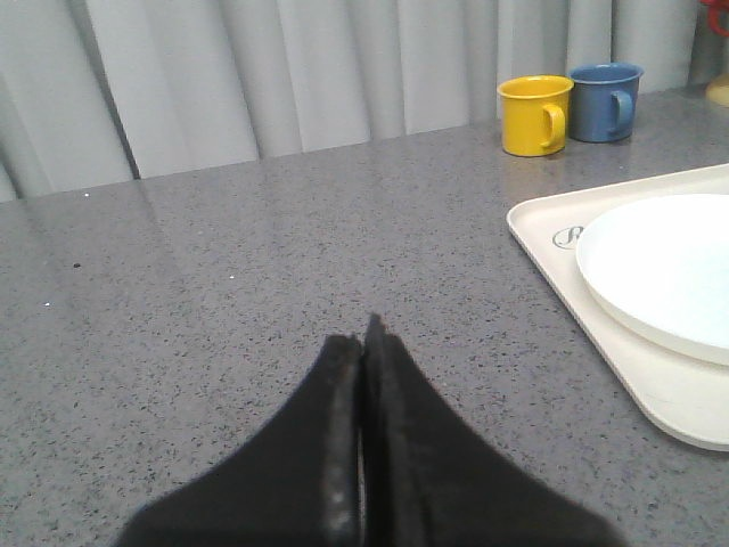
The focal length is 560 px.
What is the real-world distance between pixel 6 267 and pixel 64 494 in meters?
0.330

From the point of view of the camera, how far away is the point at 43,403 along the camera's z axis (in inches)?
14.40

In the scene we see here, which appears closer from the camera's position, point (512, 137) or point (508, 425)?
point (508, 425)

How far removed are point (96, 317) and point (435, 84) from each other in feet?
1.547

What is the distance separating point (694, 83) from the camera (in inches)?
29.36

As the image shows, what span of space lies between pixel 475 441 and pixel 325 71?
2.107ft

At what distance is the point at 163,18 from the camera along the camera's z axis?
0.620m

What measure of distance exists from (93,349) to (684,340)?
0.388m

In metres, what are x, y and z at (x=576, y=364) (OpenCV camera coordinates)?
(0.125, 0.069, 0.333)

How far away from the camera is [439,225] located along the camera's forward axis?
1.653 ft

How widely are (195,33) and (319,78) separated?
0.147 meters

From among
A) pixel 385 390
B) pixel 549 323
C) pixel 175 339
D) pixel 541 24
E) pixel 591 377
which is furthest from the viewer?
pixel 541 24

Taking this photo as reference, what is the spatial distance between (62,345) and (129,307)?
55 millimetres

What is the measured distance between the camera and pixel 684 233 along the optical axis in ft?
1.403

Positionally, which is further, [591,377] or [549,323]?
[549,323]

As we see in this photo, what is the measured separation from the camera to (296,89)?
0.678m

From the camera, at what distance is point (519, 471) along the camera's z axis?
71 millimetres

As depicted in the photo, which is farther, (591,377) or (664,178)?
(664,178)

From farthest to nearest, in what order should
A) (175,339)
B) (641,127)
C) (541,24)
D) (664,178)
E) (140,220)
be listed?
(541,24), (641,127), (140,220), (664,178), (175,339)

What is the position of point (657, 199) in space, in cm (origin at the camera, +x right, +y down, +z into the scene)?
(23.0, -3.8, 44.3)

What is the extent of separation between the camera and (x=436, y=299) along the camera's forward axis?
407mm

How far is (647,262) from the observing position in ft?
1.327

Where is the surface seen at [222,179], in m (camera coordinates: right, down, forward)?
(-0.173, -0.083, 0.677)
